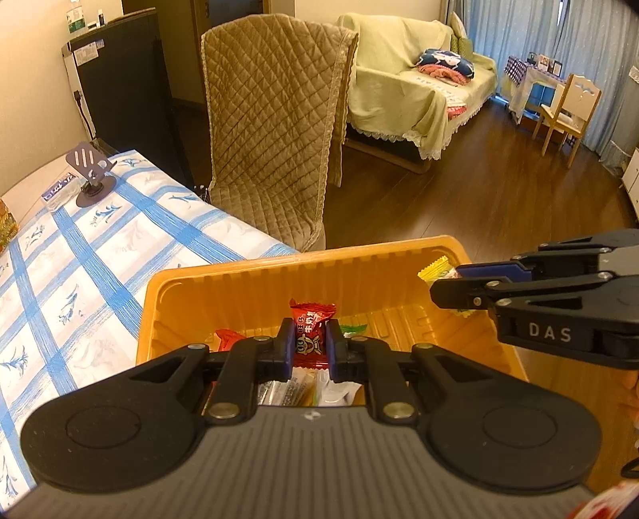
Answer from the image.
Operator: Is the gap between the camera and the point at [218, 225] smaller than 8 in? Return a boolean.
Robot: False
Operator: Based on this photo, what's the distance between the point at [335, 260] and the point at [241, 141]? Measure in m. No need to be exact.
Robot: 0.68
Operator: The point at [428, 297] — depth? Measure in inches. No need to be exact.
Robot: 11
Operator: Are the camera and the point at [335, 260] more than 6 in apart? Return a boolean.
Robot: True
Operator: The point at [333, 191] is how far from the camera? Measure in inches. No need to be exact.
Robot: 64
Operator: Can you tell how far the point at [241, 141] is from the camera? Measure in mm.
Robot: 797
